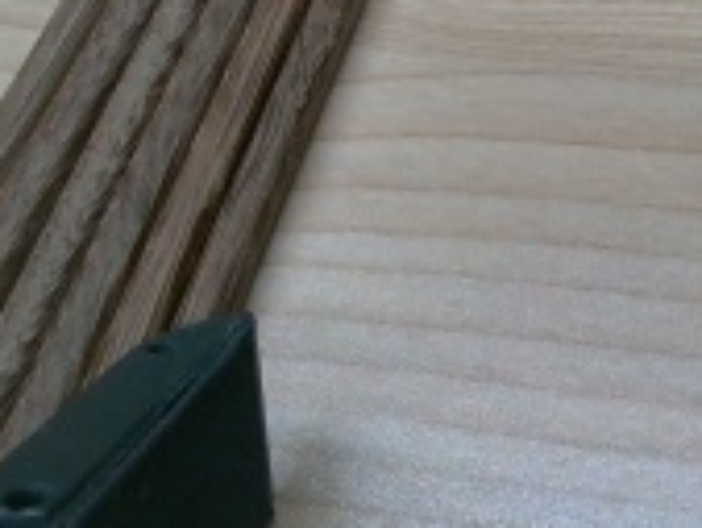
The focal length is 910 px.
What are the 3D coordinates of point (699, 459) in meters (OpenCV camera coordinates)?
(0.039, 0.022, 0.096)

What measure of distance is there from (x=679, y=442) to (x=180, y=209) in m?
0.068

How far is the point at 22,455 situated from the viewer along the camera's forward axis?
70mm

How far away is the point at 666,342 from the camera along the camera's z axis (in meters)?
0.105

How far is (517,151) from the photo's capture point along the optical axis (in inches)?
4.86

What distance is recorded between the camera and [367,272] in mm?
118

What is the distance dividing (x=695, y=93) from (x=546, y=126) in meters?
0.022

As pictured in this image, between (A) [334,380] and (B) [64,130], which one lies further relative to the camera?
(B) [64,130]

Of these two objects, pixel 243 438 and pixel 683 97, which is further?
pixel 683 97

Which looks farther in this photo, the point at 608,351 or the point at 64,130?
the point at 64,130

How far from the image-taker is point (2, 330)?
0.116 m

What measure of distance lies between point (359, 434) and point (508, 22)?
67 mm

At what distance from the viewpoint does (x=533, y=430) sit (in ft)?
0.336

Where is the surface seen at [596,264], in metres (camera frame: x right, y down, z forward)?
(0.031, 0.000, 0.112)

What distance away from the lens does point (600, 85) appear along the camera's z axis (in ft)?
0.416

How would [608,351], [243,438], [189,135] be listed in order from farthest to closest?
[189,135] > [608,351] > [243,438]

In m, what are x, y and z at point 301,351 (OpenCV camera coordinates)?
(-0.005, 0.011, 0.114)

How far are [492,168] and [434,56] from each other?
0.023 m

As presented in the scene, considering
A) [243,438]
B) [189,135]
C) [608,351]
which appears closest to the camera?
[243,438]

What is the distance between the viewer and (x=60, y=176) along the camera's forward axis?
130mm

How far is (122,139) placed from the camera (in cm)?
12.8

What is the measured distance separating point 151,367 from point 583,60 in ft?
0.262
